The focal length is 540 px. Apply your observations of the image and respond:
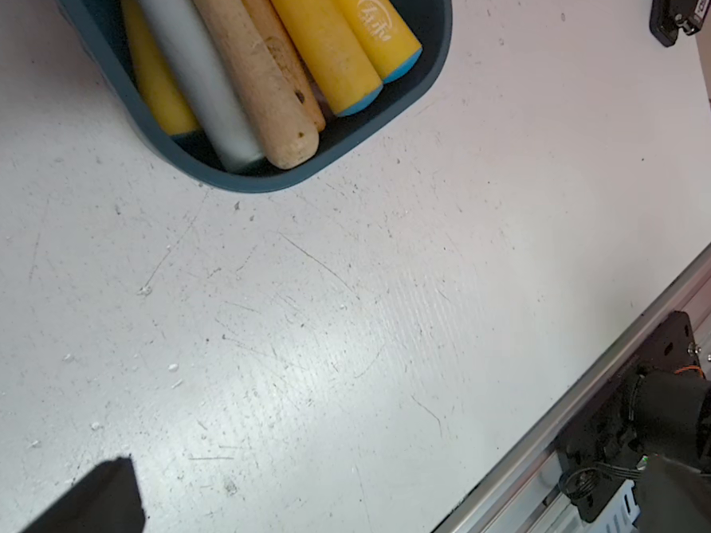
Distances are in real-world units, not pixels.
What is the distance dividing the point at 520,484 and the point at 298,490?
0.175 m

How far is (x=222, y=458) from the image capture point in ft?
0.910

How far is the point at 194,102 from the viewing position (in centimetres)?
21.4

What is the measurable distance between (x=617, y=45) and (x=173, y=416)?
16.93 inches

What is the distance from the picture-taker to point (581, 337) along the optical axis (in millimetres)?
424

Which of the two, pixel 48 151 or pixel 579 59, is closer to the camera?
pixel 48 151

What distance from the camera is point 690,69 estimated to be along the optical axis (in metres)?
0.501

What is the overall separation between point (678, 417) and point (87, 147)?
1.371 feet

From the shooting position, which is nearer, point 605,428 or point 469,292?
point 469,292

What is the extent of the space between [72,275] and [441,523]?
26.2cm

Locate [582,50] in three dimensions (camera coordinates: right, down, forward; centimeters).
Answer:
(18.6, -16.6, 40.9)

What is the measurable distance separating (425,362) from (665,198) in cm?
30.8

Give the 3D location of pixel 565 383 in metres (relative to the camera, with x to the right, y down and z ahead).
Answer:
(0.163, 0.081, 0.416)

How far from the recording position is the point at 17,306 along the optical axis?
0.744 feet

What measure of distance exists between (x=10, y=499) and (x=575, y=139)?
40.1 centimetres

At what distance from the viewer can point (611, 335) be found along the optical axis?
1.463ft

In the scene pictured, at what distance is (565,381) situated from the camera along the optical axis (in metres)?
0.416

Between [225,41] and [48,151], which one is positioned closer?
[225,41]

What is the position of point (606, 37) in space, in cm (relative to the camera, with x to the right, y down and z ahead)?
(21.5, -18.3, 42.4)

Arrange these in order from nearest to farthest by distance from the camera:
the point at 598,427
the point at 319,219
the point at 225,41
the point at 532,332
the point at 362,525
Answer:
the point at 225,41, the point at 319,219, the point at 362,525, the point at 532,332, the point at 598,427

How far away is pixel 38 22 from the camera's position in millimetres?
220

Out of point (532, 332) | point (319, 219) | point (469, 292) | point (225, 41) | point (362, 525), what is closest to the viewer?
point (225, 41)

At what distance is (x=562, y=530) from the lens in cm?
41.4
